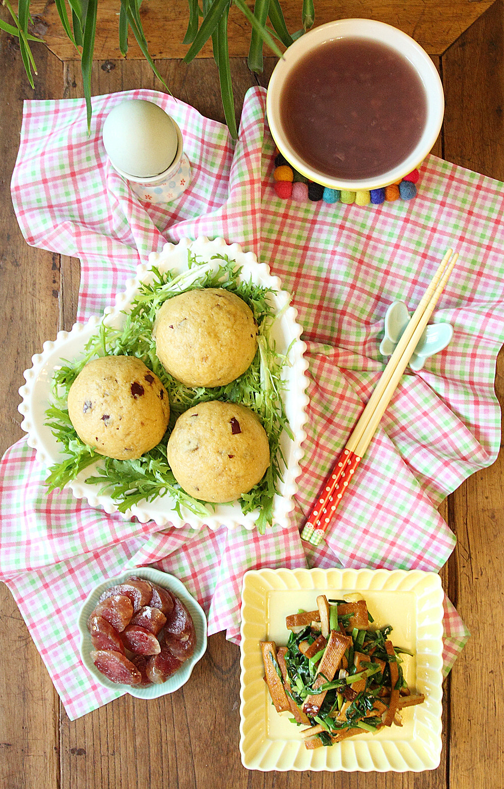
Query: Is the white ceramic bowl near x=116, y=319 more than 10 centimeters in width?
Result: yes
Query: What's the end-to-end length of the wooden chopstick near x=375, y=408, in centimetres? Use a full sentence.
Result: The estimated length of the wooden chopstick near x=375, y=408 is 23.1 centimeters.
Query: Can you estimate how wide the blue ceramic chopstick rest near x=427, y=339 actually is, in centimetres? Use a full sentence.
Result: Side to side, the width of the blue ceramic chopstick rest near x=427, y=339 is about 4.7 centimeters.
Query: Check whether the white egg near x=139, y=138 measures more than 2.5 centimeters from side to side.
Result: yes
